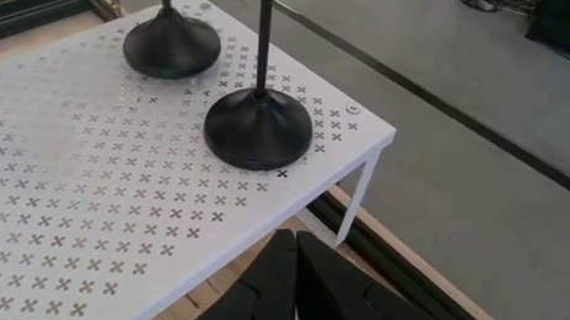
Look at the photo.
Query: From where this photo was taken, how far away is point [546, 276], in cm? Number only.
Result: 133.4
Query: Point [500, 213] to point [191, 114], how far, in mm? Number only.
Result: 1512
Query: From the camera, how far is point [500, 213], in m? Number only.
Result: 1.497
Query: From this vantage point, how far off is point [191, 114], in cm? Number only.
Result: 26.4
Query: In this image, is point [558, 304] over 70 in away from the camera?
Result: no
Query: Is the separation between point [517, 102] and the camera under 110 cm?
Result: no
